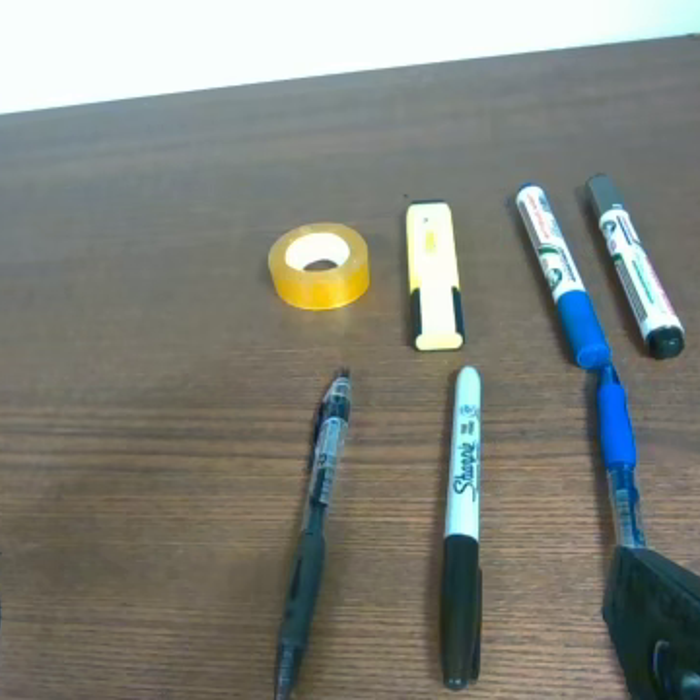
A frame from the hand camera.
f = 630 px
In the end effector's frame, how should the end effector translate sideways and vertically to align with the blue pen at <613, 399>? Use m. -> 0.125 m to the right and 0.056 m down.
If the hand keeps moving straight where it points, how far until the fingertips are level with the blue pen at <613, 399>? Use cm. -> 15.6 cm.
